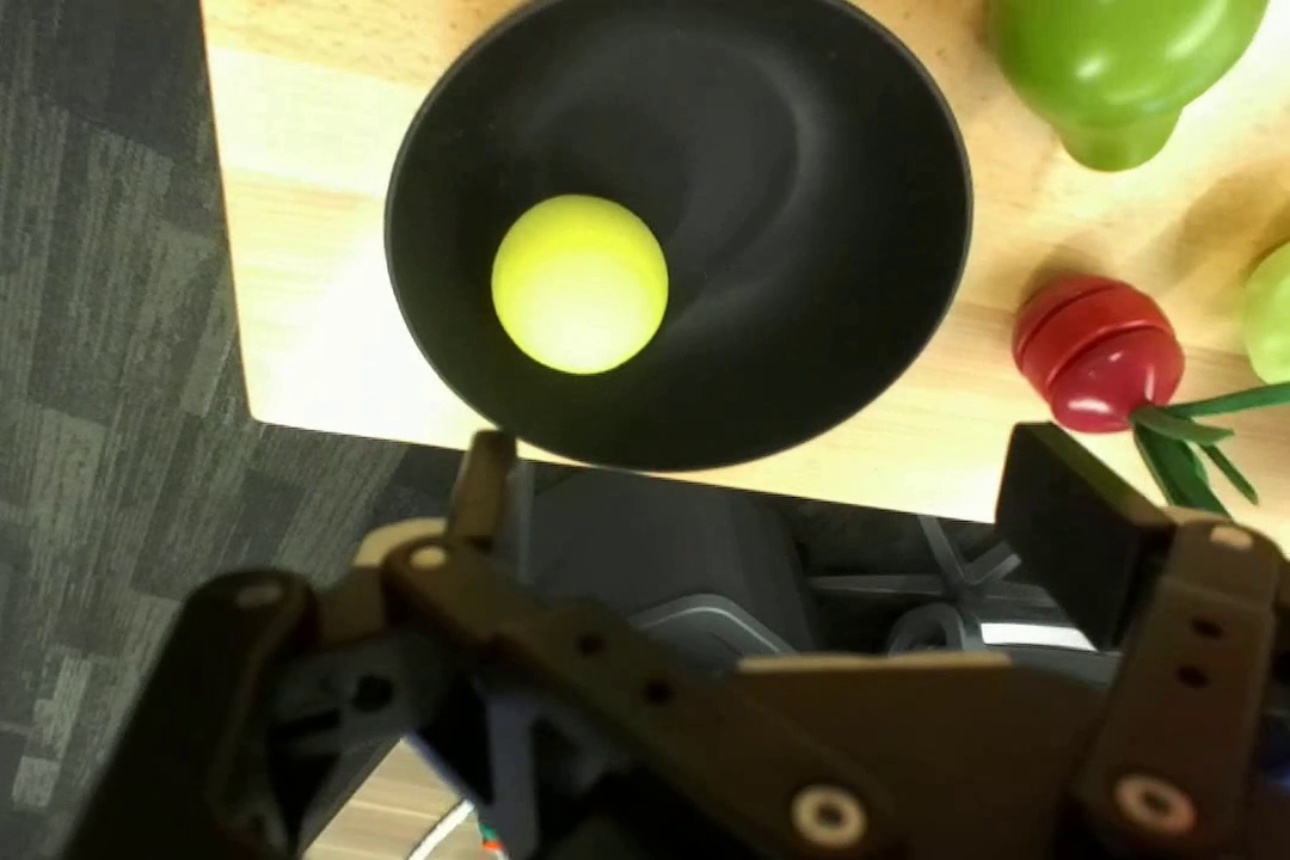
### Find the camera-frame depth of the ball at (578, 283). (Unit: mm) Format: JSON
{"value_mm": 263}

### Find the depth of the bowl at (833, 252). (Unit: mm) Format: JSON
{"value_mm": 299}

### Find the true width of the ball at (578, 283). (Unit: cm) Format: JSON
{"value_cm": 5.5}

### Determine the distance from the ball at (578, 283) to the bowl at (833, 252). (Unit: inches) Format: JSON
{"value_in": 3.7}

